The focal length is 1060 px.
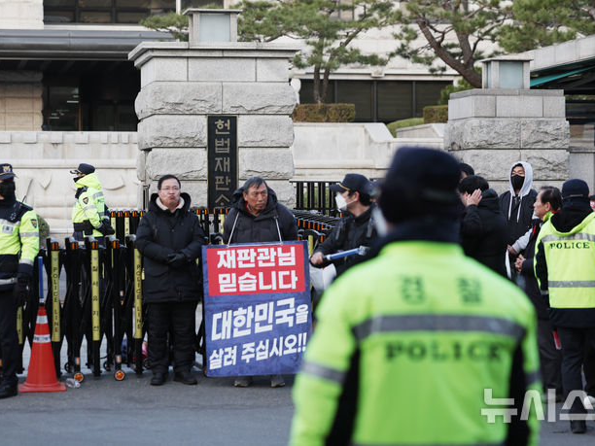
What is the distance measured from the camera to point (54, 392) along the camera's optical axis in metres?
9.28

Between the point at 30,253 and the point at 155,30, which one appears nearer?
the point at 30,253

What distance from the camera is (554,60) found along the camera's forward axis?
68.3 ft

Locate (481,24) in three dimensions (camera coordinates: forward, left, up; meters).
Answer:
(34.26, -5.96, 6.41)

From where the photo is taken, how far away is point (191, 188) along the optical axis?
1547 cm

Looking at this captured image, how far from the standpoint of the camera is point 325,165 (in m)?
28.4

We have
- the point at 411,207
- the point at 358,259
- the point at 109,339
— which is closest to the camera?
the point at 411,207

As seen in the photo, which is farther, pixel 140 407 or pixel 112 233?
pixel 112 233

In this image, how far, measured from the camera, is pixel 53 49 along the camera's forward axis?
33553 mm

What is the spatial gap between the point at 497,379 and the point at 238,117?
41.9 feet

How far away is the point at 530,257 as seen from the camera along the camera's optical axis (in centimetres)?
924

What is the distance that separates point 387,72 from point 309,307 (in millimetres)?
38800

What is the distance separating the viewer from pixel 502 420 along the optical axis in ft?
10.1

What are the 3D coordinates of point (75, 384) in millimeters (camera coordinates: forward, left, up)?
(9443, 1978, -1437)

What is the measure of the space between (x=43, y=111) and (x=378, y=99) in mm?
15446

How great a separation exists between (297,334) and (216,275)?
92 cm

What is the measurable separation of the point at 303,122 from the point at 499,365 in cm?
2920

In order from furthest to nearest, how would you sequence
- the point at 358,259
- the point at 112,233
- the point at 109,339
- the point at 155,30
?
the point at 155,30
the point at 112,233
the point at 109,339
the point at 358,259

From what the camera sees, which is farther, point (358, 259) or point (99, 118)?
point (99, 118)

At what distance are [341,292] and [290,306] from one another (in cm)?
681

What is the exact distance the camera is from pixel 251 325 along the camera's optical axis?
31.4ft

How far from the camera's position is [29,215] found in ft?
29.9

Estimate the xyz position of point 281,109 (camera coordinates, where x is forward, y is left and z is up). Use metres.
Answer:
(15.60, 0.24, 1.67)
